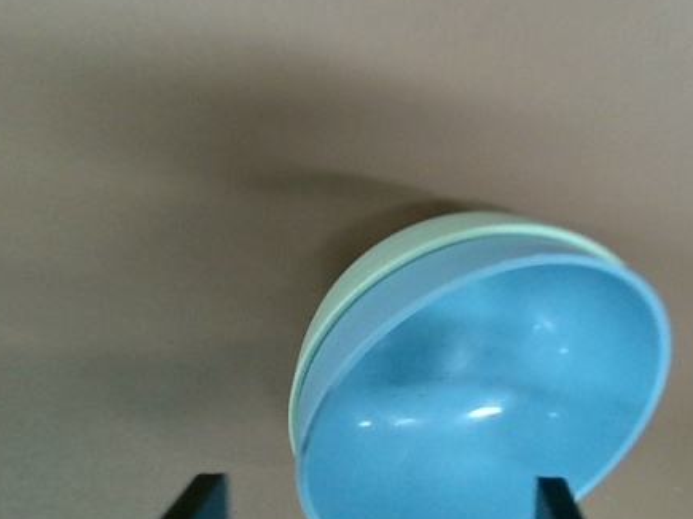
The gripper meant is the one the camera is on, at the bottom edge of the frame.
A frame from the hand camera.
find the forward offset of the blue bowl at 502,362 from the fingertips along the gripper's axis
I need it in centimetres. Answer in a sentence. The forward distance from the fingertips along the gripper's axis to the blue bowl at 502,362 is 9.7 centimetres.
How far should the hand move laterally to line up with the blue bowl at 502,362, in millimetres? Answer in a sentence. The lateral offset of the blue bowl at 502,362 from the gripper fingertips is 44 millimetres right.
